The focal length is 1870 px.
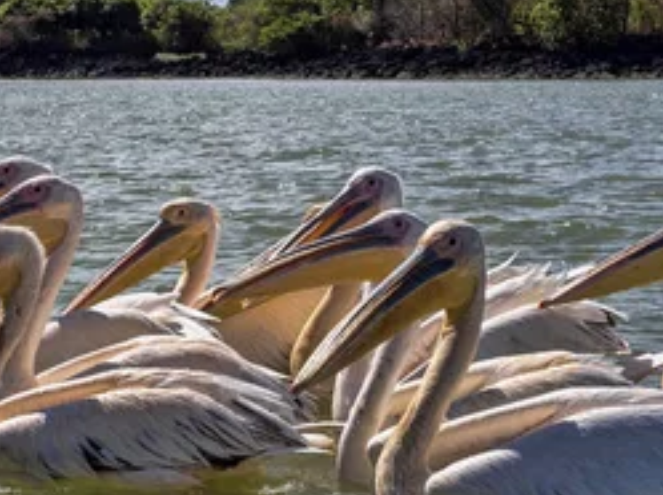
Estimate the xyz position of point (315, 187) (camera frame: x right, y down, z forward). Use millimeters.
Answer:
(-127, -474, 14811)

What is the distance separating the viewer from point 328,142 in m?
22.5

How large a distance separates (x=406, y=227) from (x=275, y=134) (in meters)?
19.0

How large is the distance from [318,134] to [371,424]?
65.4 feet

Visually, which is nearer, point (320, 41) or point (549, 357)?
point (549, 357)

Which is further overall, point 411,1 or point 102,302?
point 411,1

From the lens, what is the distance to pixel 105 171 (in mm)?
17282

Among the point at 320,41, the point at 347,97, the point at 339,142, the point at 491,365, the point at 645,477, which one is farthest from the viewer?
the point at 320,41

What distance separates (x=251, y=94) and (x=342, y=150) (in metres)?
26.2

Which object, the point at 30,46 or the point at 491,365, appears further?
the point at 30,46

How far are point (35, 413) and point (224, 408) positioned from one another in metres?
0.53

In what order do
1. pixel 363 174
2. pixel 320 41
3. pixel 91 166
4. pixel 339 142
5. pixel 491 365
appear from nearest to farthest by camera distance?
pixel 491 365 → pixel 363 174 → pixel 91 166 → pixel 339 142 → pixel 320 41

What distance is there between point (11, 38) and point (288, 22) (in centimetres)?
1098

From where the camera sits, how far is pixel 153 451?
4974 mm

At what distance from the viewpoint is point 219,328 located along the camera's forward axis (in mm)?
6536

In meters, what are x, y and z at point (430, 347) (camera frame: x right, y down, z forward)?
(0.31, 0.31, 5.88)

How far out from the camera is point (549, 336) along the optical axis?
20.1ft

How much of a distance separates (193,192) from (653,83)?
4035 centimetres

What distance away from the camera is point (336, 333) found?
494 centimetres

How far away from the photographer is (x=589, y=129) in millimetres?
24652

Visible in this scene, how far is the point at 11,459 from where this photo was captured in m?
5.09

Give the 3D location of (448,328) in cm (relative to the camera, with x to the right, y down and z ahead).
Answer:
(31, 21, 492)

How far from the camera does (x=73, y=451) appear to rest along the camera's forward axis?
503 cm
